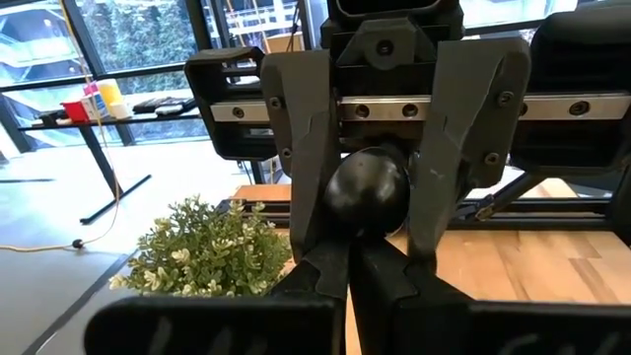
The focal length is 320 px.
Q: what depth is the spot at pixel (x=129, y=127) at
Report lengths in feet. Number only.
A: 11.9
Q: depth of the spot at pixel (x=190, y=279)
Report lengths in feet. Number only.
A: 0.9
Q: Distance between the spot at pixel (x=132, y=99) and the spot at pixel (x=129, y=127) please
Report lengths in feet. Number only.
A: 5.2
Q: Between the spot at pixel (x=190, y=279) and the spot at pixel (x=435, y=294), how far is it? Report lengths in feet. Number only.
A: 0.9
